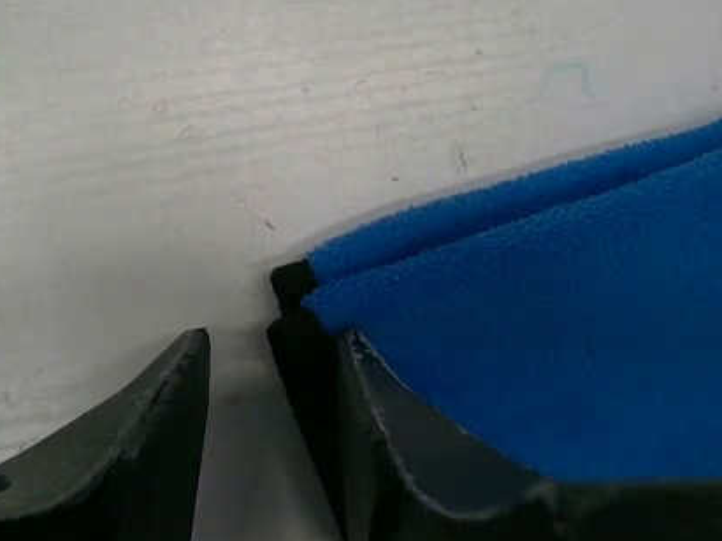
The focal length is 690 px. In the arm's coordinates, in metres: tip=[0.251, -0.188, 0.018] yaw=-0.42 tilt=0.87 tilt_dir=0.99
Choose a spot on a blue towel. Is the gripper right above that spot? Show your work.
Blue towel: pixel (642, 310)
Spot straight below the gripper: (274, 341)
Error right in the image ≈ 0.084 m
Error up in the image ≈ 0.007 m
Image right, in the arm's axes = (cos(yaw), sin(yaw)) = (cos(-0.42), sin(-0.42)) = (0.913, -0.408)
Image up, in the arm's axes = (-sin(yaw), cos(yaw)) = (0.408, 0.913)
Move = error right × image right + error up × image up = 0.084 × (0.913, -0.408) + 0.007 × (0.408, 0.913) = (0.080, -0.028) m
Goal = tip + move = (0.251, -0.188) + (0.080, -0.028) = (0.331, -0.216) m
Distance to move = √(0.080² + (-0.028)²) = 0.085 m
Lined up (within 0.02 m)? 0.085 ≥ 0.02, so no
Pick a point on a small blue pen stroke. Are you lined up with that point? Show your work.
Small blue pen stroke: pixel (575, 72)
Spot straight below the gripper: (274, 341)
Error right in the image ≈ 0.078 m
Error up in the image ≈ 0.065 m
Image right, in the arm's axes = (cos(yaw), sin(yaw)) = (cos(-0.42), sin(-0.42)) = (0.913, -0.408)
Image up, in the arm's axes = (-sin(yaw), cos(yaw)) = (0.408, 0.913)
Move = error right × image right + error up × image up = 0.078 × (0.913, -0.408) + 0.065 × (0.408, 0.913) = (0.098, 0.028) m
Goal = tip + move = (0.251, -0.188) + (0.098, 0.028) = (0.349, -0.160) m
Distance to move = √(0.098² + 0.028²) = 0.102 m
Lined up (within 0.02 m)? 0.102 ≥ 0.02, so no
